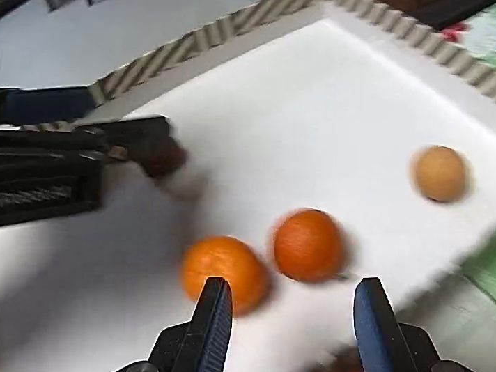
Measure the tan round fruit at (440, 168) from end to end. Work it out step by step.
Physical size: about 2.8 cm
Opposite edges: (440, 145), (440, 204)
Size in pixels = 204 - 145 = 59 px
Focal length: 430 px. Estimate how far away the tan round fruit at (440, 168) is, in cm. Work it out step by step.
Distance from the camera = focal length * physical size / size in pixels = 430 * 2.8 / 59 = 20.4 cm
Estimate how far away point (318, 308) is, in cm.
17.8
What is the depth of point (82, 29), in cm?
243.2
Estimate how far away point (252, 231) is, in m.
0.209
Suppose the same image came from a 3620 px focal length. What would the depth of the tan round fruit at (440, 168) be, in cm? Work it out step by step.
Distance from the camera = focal length * physical size / size in pixels = 3620 * 2.8 / 59 = 171.8 cm
